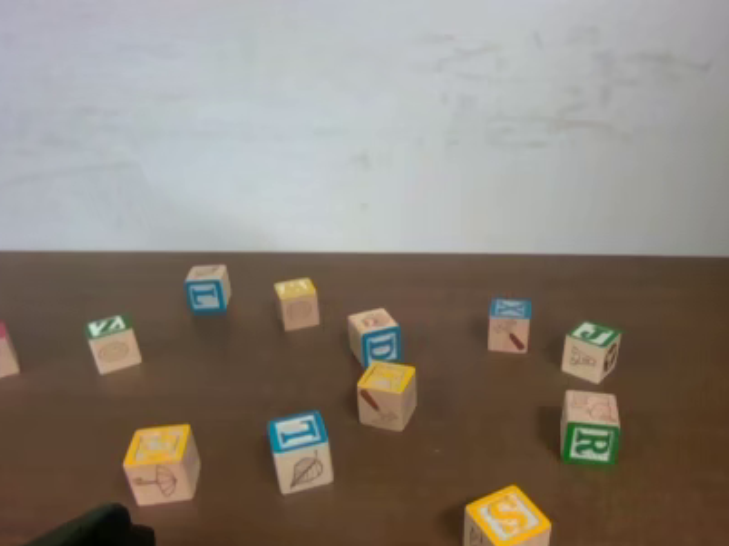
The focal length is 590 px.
Question: To swap the green R-sided cube located at <588, 434> and the W-sided cube located at <298, 438>, which way should someone at the camera slide the W-sided cube located at <298, 438>, left or right?
Answer: Right.

Question: If the robot finishes with the W-sided cube located at <298, 438> and moves on to the green R-sided cube located at <588, 434>, is its sideways motion in the image to the right or left?
Answer: Right.

